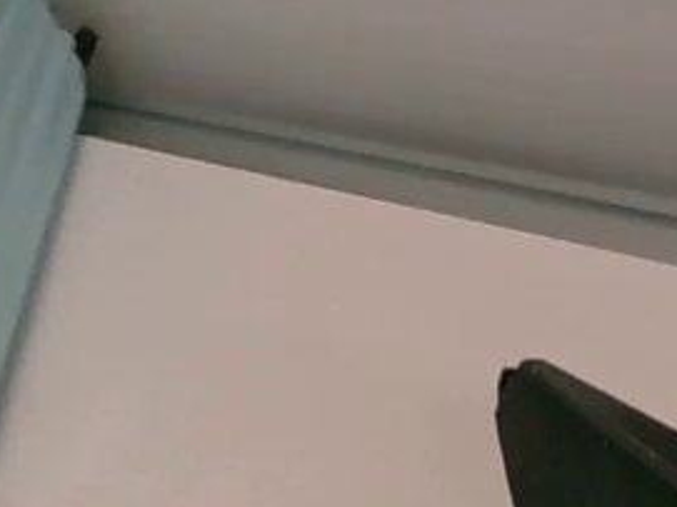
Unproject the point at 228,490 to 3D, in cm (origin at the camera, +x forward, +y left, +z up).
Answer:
(41.4, 4.7, -9.9)

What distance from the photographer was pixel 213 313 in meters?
0.487

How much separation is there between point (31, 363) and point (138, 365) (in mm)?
60

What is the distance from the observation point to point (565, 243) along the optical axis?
468 mm

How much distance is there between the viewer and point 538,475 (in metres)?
0.139

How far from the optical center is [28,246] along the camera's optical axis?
51.7cm

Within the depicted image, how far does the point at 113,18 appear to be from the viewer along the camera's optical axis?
24.31 inches

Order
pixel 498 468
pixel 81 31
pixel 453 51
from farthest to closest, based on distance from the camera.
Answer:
1. pixel 81 31
2. pixel 453 51
3. pixel 498 468

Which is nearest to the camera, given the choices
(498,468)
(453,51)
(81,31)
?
(498,468)

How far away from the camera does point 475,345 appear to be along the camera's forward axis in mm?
439

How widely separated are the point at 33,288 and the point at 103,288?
1.75 inches

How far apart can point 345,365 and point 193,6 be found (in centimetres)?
24.8

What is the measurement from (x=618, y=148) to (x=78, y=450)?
293 millimetres

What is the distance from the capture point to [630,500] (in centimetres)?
11.0

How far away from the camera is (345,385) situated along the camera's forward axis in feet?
1.442

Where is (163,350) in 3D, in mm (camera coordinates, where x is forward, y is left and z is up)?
(477, 86, -47)

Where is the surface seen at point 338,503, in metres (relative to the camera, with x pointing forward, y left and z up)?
(0.400, 0.002, -0.099)

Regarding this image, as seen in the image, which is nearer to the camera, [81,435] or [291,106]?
[81,435]

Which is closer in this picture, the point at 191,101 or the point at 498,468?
the point at 498,468

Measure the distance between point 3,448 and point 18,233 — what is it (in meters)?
0.115

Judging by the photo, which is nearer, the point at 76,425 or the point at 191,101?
the point at 76,425

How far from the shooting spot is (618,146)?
19.47 inches

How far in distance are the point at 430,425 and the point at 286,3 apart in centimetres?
24.6
